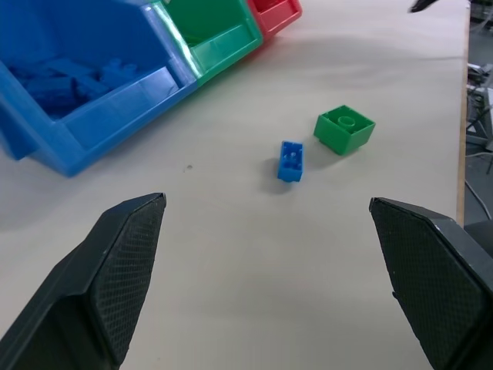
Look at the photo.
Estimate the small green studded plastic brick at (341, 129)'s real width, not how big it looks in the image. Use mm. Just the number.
40
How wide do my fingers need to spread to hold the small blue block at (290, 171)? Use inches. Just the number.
0.6
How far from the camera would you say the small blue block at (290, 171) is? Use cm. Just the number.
19.7
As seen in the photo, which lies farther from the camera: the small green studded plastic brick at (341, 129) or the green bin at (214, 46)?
green bin
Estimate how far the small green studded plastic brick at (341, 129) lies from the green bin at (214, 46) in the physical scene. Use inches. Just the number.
5.2
